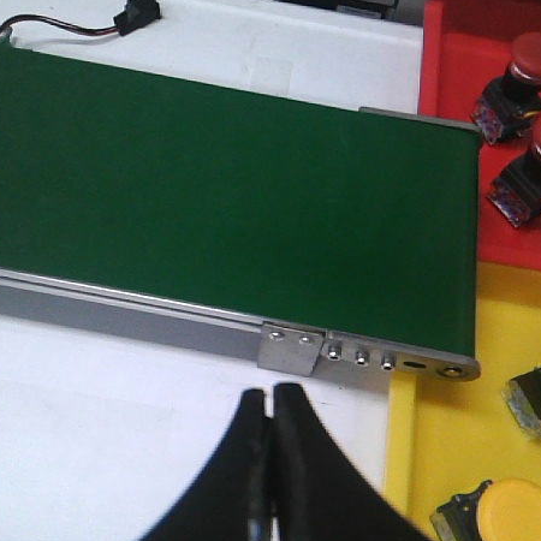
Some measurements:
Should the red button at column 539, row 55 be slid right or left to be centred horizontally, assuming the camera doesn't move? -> left
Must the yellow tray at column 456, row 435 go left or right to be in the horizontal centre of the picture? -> left
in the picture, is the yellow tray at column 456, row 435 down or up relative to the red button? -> down
